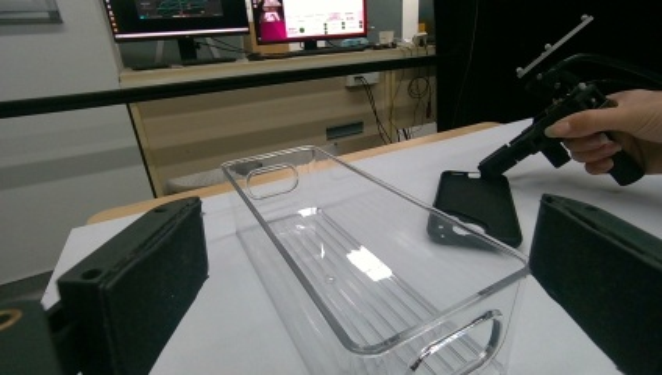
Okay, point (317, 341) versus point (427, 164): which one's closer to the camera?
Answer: Of the two, point (317, 341) and point (427, 164), the one nearest the camera is point (317, 341).
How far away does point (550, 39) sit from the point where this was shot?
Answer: The camera is separated from point (550, 39) by 48.4 inches.
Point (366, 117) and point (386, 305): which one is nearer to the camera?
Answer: Measured from the camera, the closer of point (366, 117) and point (386, 305) is point (386, 305).
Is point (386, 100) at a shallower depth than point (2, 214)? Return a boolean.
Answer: false
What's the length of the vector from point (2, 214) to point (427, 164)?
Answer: The distance separating point (2, 214) and point (427, 164) is roughly 56.6 inches.
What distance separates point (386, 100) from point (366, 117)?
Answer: Point (366, 117) lies at a distance from point (386, 100) of about 5.5 inches.
